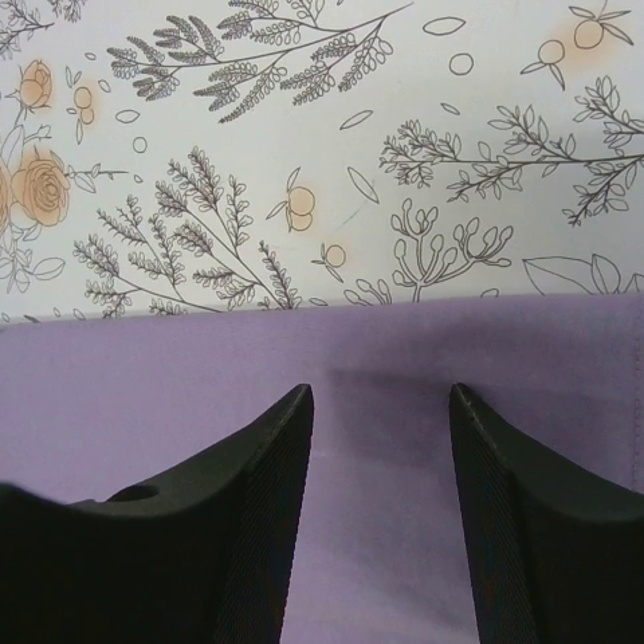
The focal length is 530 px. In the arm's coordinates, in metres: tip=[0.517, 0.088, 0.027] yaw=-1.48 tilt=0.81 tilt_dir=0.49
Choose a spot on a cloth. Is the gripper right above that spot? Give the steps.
Cloth: at (77, 409)
Spot straight below the gripper: (397, 385)
Gap right in the image ≈ -0.147 m
Gap up in the image ≈ -0.025 m
Image right, in the arm's axes = (cos(yaw), sin(yaw)) = (cos(-1.48), sin(-1.48)) = (0.091, -0.996)
Image up, in the arm's axes = (-sin(yaw), cos(yaw)) = (0.996, 0.091)
Move = gap right × image right + gap up × image up = -0.147 × (0.091, -0.996) + (-0.025) × (0.996, 0.091) = (-0.038, 0.144) m
Goal = tip + move = (0.517, 0.088) + (-0.038, 0.144) = (0.479, 0.232) m
Distance to move = √((-0.038)² + 0.144²) = 0.149 m
Lined up (within 0.02 m)? 0.149 ≥ 0.02, so no
